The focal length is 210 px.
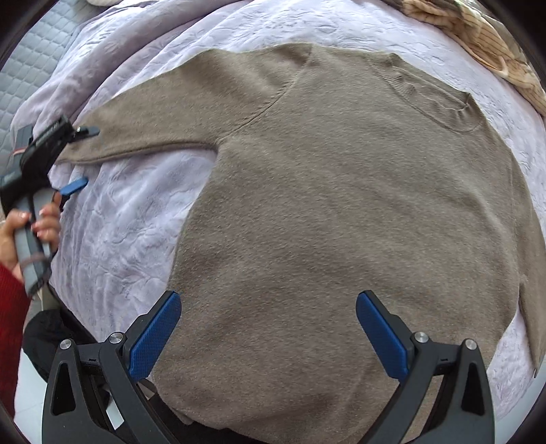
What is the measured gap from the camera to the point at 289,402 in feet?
0.46

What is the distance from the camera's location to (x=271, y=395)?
146mm

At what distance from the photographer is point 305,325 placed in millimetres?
157

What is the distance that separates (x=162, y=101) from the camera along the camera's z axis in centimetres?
21.3

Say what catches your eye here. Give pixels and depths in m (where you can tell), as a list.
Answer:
- collar (433,89)
- olive-brown knit sweater (341,205): 0.169 m
- pale lilac bedspread (130,219): 0.203 m

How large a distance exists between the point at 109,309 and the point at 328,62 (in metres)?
0.41

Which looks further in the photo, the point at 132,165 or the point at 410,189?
the point at 132,165

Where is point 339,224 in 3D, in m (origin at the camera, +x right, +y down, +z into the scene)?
(0.059, -0.007, 0.166)

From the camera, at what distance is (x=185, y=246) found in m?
0.18

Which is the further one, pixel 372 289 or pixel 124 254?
pixel 124 254

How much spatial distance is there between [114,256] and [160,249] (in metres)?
0.08

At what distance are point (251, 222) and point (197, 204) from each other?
0.180 ft

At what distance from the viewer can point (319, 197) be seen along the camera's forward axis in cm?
17.3

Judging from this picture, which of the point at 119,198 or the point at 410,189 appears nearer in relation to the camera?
the point at 410,189

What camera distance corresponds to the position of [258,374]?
15.4 cm

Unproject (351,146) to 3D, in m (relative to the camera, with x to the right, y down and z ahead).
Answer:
(0.078, -0.081, 0.174)

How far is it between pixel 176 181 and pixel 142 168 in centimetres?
6.1

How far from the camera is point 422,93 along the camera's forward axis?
0.16 metres
